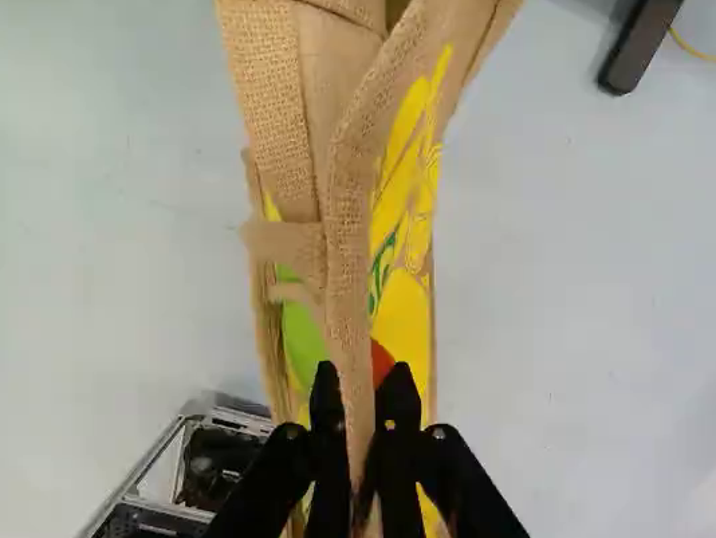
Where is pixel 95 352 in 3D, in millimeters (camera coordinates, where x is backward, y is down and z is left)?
(-762, 201, 629)

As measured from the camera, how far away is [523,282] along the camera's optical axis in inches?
28.46

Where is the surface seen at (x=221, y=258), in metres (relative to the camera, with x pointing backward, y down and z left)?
(-0.714, -0.021, 0.297)

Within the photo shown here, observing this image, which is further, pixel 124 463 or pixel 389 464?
pixel 124 463

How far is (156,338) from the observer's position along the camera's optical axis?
2.471 feet

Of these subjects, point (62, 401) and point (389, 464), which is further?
point (62, 401)

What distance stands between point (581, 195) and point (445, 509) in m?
0.762

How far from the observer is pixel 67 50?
633mm

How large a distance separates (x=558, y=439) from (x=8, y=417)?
145.8cm

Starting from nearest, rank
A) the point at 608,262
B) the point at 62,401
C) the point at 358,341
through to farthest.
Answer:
the point at 358,341
the point at 608,262
the point at 62,401

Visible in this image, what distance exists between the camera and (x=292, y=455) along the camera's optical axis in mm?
114

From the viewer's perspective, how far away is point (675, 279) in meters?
0.721

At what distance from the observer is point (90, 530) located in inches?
16.50

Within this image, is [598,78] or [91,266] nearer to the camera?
[598,78]

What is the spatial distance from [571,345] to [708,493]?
2.400ft

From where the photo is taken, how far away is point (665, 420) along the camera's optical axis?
800 mm

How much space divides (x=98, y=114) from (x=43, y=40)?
159 millimetres

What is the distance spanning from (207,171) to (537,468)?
1.104 m

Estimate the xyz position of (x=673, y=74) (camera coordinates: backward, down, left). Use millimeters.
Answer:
(-637, -383, -622)

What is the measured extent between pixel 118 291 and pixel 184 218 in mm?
238

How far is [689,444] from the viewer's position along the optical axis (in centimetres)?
81.6

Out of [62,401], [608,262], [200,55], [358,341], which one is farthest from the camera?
[62,401]

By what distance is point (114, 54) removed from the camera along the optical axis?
2.083 feet
